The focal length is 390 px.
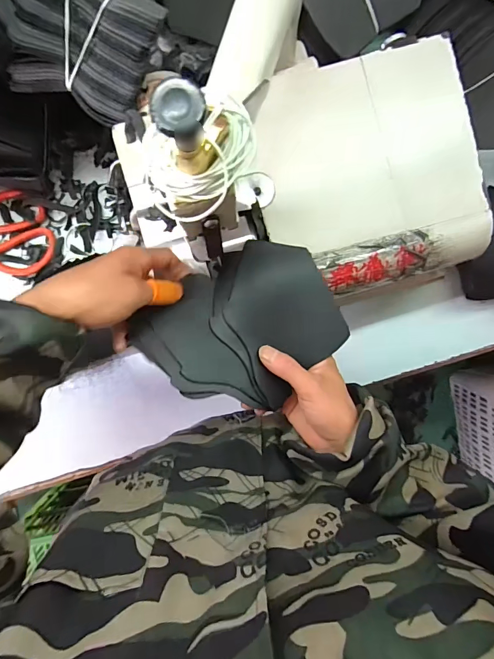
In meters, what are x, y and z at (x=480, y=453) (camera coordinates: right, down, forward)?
(0.711, 0.377, 1.185)

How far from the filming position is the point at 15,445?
0.961ft

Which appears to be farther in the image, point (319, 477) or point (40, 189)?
point (40, 189)

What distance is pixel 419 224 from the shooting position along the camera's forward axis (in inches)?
15.21

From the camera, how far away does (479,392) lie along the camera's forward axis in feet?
3.836

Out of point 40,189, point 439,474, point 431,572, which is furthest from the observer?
point 40,189

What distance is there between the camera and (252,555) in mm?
254

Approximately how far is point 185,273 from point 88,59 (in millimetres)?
204

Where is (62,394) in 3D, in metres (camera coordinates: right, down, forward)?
(-0.255, 0.090, 0.536)

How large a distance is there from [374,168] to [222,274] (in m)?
0.184

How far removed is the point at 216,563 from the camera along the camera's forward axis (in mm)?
268

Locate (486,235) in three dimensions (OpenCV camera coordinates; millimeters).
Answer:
(242, -95, 392)

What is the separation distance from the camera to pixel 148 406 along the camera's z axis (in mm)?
538

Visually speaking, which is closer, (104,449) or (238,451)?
(238,451)

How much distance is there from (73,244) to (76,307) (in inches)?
11.04

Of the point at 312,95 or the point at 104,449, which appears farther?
the point at 104,449

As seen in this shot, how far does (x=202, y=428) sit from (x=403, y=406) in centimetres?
109.0

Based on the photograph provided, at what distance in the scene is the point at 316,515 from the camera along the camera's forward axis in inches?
11.33

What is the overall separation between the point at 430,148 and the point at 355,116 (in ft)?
0.262

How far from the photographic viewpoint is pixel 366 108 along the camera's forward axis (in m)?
0.381

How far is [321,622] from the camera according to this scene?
0.661 ft

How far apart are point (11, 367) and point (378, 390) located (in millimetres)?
1202

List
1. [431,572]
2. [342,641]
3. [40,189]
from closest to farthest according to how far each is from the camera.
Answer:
[342,641] → [431,572] → [40,189]
